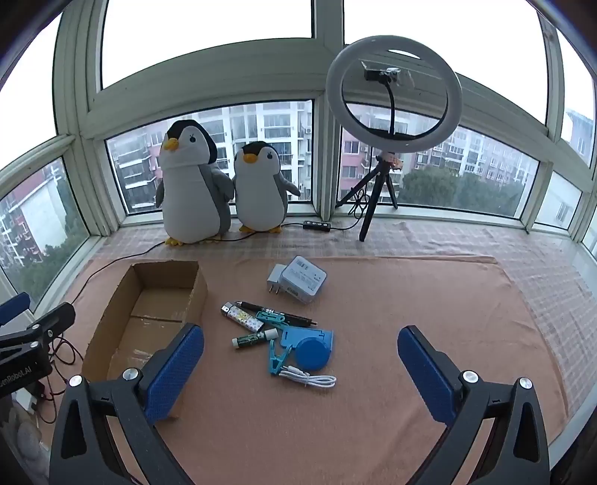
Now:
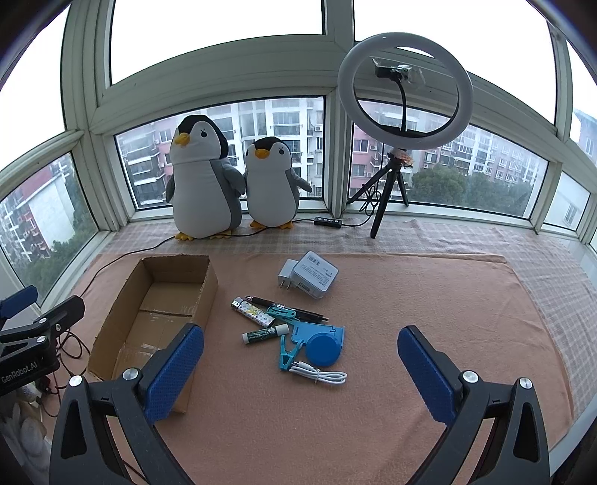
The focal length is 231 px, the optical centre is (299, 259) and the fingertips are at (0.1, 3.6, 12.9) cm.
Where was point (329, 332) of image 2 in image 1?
[318, 337]
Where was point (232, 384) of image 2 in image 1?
[223, 388]
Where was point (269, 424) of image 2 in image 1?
[260, 428]
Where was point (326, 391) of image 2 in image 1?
[316, 395]
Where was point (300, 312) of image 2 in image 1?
[289, 316]
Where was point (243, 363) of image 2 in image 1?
[234, 368]
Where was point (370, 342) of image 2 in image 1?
[359, 346]
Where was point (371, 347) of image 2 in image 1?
[360, 350]
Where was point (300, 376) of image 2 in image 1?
[290, 380]
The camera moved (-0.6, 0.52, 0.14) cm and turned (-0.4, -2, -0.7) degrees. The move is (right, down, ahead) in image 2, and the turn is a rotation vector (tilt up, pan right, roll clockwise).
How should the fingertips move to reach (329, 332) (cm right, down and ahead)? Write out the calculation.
Same point in image 1: (318, 337)
Lens distortion: small
Corrected for the turn = (318, 337) rotated by (0.4, 2, 0.7) degrees = (325, 336)
Shift in x = 325 - 329 = -4 px, too small to triangulate
Estimated depth ≈ 33.8 cm
Right of the camera ≈ 4.5 cm
Down from the camera ≈ 11.2 cm
Offset = (right, down, depth) - fingertips = (4.5, 11.2, 33.8) - (0.1, 3.6, 12.9) = (4.4, 7.6, 20.9) cm
Would closing now pinch that exact spot? no
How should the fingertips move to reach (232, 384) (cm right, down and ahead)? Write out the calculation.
Same point in image 1: (223, 388)
Lens distortion: too large to triangulate
Estimated depth ≈ 27.7 cm
Right of the camera ≈ -9.3 cm
Down from the camera ≈ 17.3 cm
Offset = (right, down, depth) - fingertips = (-9.3, 17.3, 27.7) - (0.1, 3.6, 12.9) = (-9.4, 13.7, 14.8) cm
Would closing now pinch that exact spot? no
